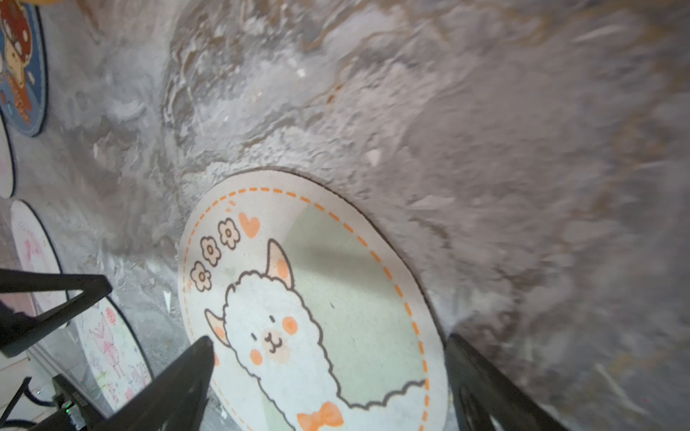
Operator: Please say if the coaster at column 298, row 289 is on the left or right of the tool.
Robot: Left
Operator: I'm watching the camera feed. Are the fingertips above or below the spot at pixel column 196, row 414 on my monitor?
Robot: Above
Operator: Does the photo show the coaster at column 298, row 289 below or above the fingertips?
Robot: Above
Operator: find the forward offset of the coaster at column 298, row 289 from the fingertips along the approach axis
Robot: ~3.6 cm
